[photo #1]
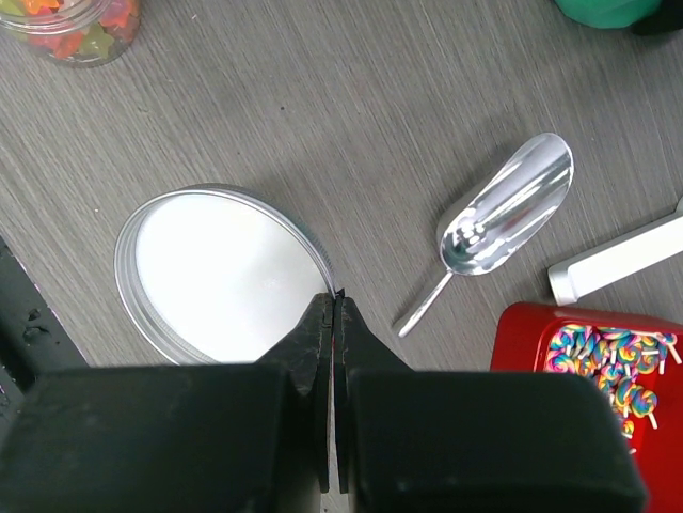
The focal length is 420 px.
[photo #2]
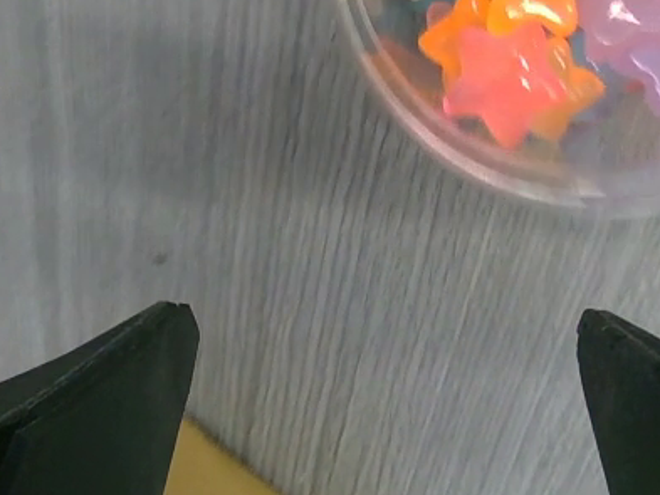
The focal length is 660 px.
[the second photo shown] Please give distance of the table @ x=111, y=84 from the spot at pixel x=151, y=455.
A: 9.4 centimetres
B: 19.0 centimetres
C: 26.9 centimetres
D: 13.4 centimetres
A
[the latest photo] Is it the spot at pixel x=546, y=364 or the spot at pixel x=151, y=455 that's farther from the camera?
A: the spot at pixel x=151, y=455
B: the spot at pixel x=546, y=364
B
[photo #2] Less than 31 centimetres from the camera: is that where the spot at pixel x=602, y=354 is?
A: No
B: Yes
B
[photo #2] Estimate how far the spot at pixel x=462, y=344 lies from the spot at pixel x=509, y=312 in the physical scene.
1.8 centimetres
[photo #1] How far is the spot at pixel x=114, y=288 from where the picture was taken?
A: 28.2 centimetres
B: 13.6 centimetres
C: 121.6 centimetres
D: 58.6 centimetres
A
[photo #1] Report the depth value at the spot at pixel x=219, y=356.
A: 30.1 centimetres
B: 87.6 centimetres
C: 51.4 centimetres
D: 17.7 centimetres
D
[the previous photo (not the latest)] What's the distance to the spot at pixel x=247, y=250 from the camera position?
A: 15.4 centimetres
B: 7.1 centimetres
A
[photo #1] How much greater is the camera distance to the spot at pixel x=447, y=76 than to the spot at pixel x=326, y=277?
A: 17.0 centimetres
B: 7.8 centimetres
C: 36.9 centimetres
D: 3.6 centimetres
A
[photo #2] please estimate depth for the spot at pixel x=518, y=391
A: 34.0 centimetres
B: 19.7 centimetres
B
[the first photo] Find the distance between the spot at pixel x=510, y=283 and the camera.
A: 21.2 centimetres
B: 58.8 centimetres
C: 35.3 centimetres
C
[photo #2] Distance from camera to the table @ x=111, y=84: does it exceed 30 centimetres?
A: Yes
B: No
B
